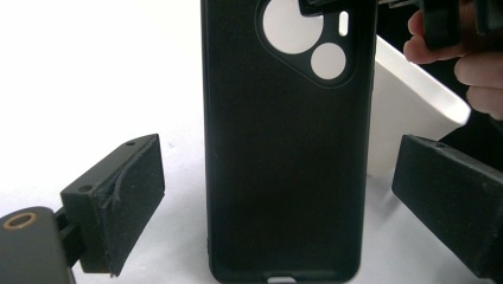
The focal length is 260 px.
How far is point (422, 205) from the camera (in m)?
0.08
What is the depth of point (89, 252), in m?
0.06
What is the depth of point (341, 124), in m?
0.12
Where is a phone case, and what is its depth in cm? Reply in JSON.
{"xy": [285, 165], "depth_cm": 12.2}
